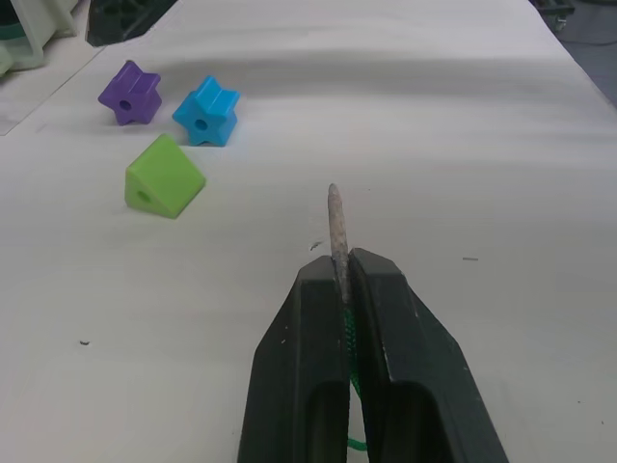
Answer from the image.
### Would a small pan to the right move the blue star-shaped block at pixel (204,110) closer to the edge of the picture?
yes

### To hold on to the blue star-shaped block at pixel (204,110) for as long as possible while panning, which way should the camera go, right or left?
left

